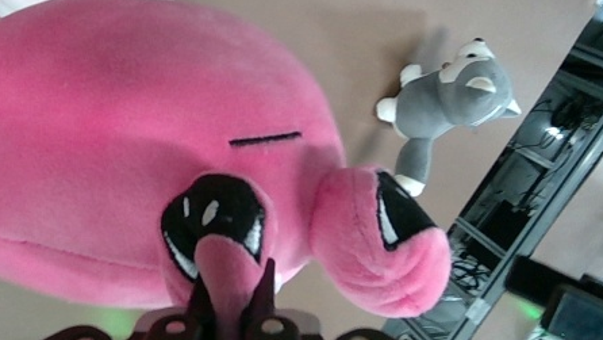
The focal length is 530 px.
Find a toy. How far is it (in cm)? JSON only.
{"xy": [103, 145], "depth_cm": 17.7}
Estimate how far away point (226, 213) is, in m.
0.15
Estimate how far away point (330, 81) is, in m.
0.78
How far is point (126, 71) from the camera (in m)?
0.18
